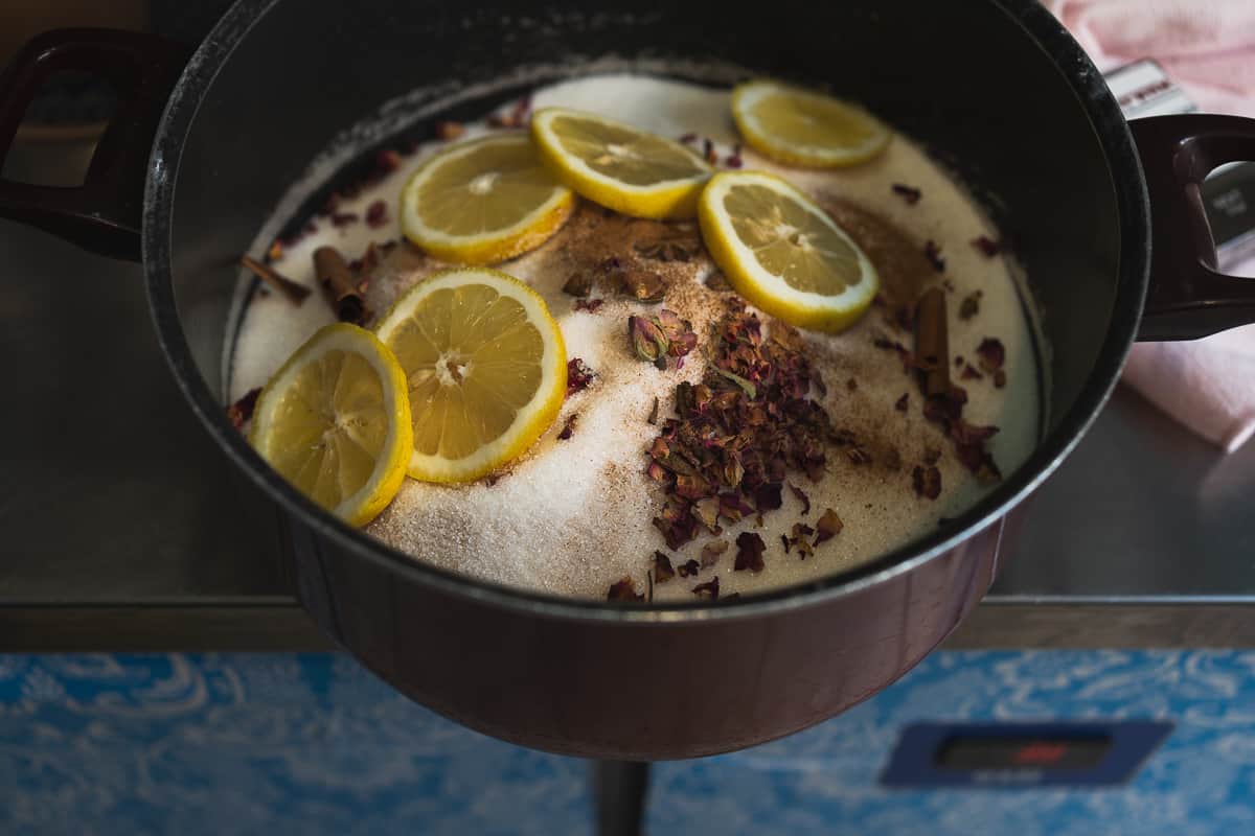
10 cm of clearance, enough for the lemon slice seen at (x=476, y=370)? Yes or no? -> yes
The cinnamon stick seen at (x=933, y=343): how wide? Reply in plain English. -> Width-wise, the cinnamon stick seen at (x=933, y=343) comes in at 1.0 cm.
